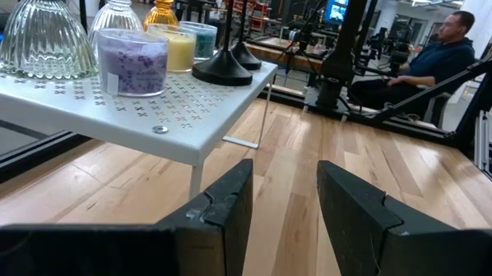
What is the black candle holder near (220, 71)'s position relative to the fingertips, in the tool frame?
2 inches left, 1 inch up and 8 inches forward
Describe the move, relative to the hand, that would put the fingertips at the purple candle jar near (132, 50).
4 inches left, 2 inches up and 5 inches forward
